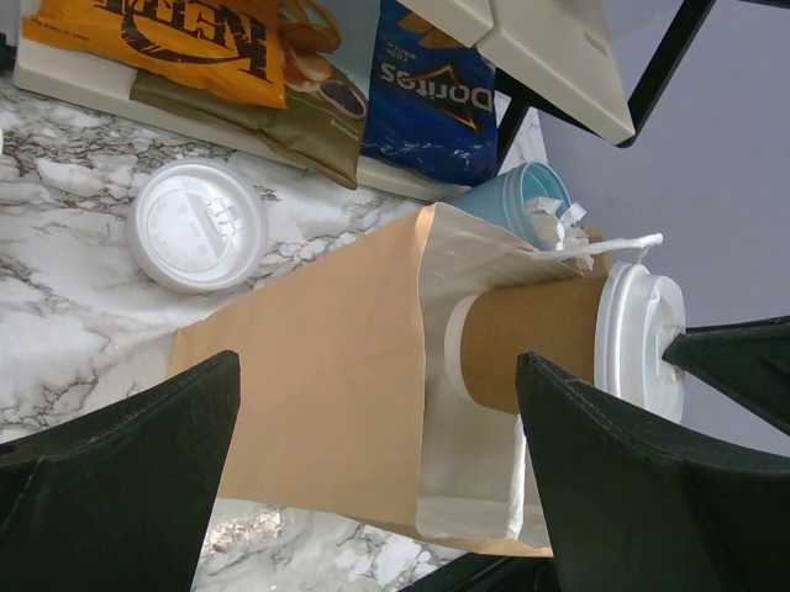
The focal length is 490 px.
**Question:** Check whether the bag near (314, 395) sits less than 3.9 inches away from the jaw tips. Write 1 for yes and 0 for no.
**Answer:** 1

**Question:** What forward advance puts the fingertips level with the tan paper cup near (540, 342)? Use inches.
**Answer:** The tan paper cup near (540, 342): 2 inches.

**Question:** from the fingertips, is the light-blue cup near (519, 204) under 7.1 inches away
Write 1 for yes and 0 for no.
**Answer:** 0

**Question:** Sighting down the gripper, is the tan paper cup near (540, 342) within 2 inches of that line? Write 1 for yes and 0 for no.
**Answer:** 0

